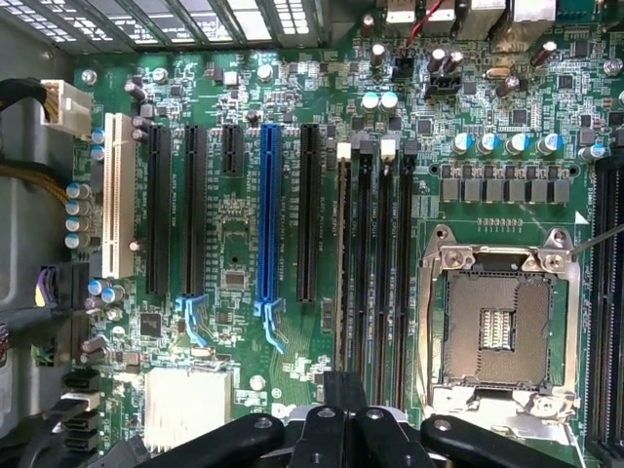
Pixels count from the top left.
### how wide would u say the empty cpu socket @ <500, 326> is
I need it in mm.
47

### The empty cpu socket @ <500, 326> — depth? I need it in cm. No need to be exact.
19

